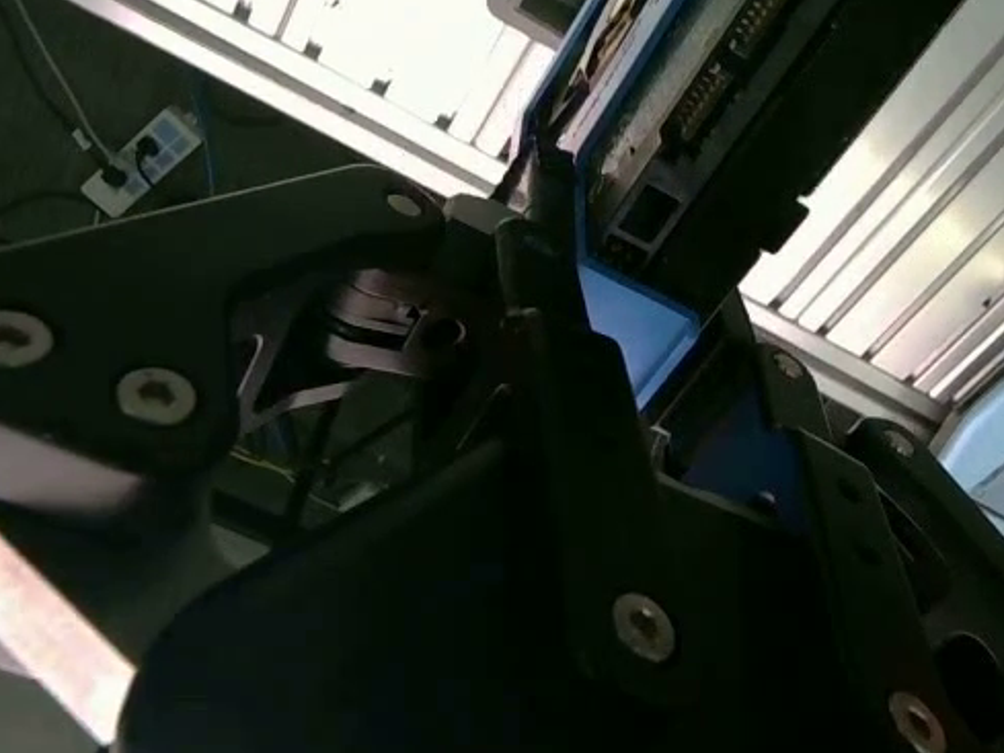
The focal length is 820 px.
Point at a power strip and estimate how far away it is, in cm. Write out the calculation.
Position in the image: (173, 132)
Opposite edges: (127, 142), (161, 180)
Span in pixels = √((161 − 127)² + (180 − 142)²) = 51 px
Physical span ≈ 7.9 cm
Depth = focal length × physical span / span in pixels = 820 × 7.9 / 51 = 127.0 cm
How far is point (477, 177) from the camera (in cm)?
48.4
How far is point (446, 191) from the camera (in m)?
0.483
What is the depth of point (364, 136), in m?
0.466
